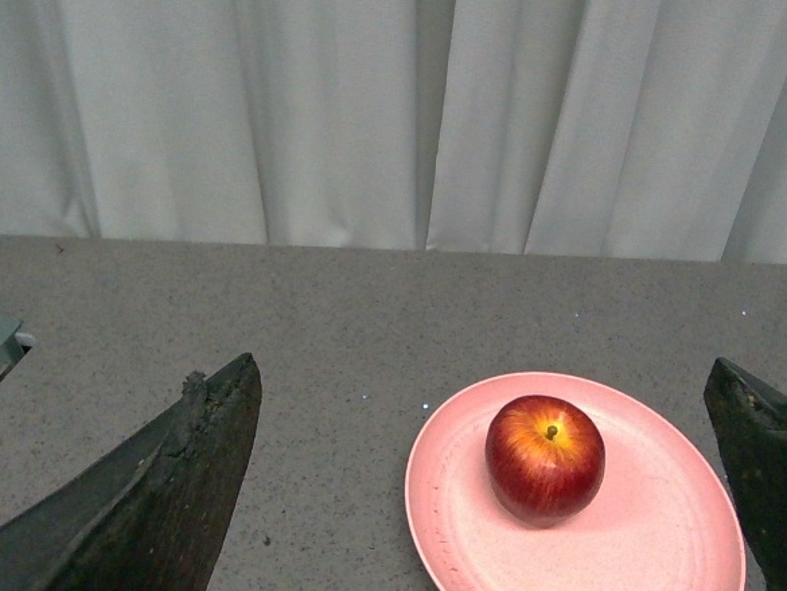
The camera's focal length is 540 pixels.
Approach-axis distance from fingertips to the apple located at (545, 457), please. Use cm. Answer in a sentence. Ignoring sideways offset, the apple located at (545, 457) is ahead of the fingertips along the gripper's axis by 15.7 centimetres.
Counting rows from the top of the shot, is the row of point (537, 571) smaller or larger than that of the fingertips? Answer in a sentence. The row number is larger for point (537, 571).
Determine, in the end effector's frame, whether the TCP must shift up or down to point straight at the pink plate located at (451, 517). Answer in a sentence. For pointing at the pink plate located at (451, 517), the required vertical shift in the gripper's own frame is down.
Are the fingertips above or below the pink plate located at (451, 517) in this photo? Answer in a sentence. In the photo, the fingertips are above the pink plate located at (451, 517).
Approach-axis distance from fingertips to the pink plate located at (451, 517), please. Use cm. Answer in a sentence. Ignoring sideways offset, the pink plate located at (451, 517) is ahead of the fingertips along the gripper's axis by 15.7 centimetres.
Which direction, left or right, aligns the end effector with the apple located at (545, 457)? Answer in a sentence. Horizontally, the apple located at (545, 457) is offset from the gripper to the right.
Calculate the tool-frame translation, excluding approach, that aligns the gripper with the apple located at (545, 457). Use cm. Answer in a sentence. In the gripper's own frame, pointing the fingers straight at the apple located at (545, 457) calls for a shift of 6.3 centimetres to the right and 20.2 centimetres down.
